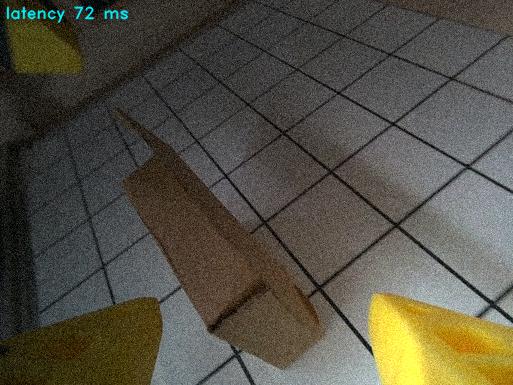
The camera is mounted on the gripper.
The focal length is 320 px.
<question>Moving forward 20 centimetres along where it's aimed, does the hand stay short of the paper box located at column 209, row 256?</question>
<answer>no</answer>
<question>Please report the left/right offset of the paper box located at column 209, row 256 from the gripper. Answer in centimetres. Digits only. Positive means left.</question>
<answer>+2.9</answer>
